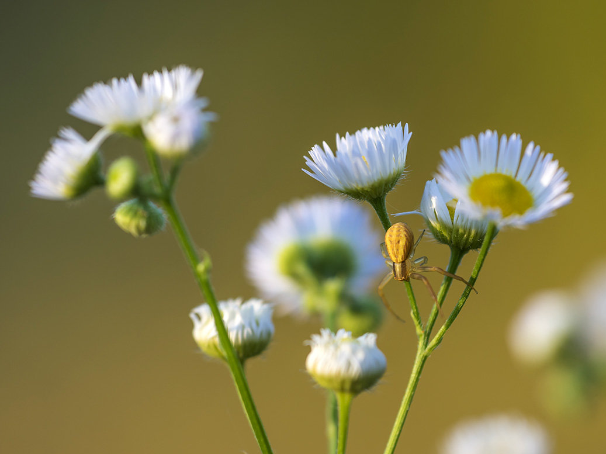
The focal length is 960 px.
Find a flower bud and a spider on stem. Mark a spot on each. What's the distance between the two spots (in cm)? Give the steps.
Flower bud: pixel (237, 325), depth ≈ 10.8 cm
Spider on stem: pixel (406, 262), depth ≈ 12.5 cm
Offset across the image ≈ 2.1 cm
Depth offset = 12.5 - 10.8 = 1.7 cm
Distance = sqrt(offset across the image^2 + depth offset^2) = sqrt(2.1^2 + 1.7^2) = 2.7 cm
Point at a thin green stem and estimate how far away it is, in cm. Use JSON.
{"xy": [467, 288], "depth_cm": 9.8}
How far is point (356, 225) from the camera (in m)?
0.18
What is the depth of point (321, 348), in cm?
10.3
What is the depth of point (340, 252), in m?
0.17
